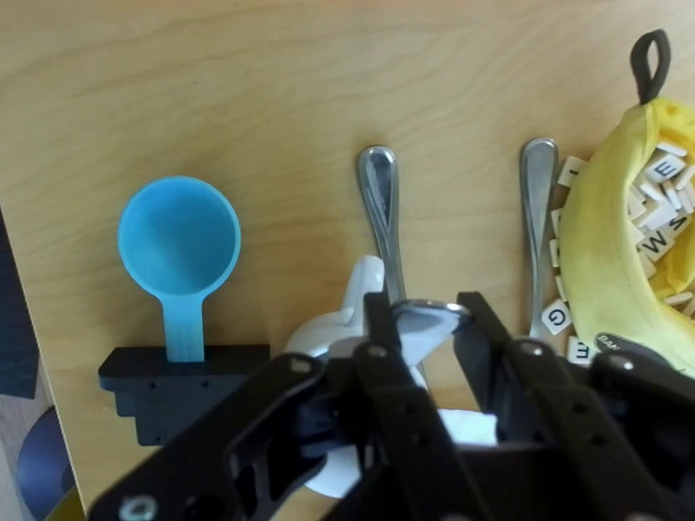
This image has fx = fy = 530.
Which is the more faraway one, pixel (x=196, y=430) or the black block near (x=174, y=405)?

The black block near (x=174, y=405)

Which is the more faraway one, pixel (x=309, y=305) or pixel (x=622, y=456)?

Pixel (x=309, y=305)

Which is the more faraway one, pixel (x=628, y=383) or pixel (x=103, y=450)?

Pixel (x=103, y=450)

